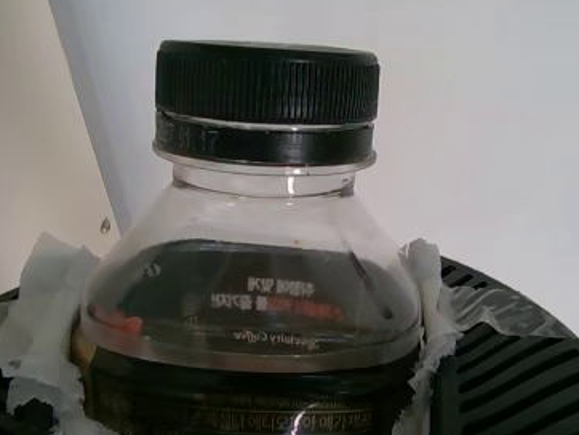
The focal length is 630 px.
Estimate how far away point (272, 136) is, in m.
0.10
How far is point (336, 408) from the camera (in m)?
0.09
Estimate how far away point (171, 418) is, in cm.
9.0
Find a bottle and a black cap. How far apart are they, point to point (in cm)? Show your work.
Bottle: at (245, 344), depth ≈ 9.0 cm
Black cap: at (312, 96), depth ≈ 9.5 cm
Offset in the image plane ≈ 3.8 cm
Depth offset = 9.5 − 9.0 = 0.5 cm
Distance = √(offset in the image plane² + depth offset²) = √(3.8² + 0.5²) = 3.8 cm
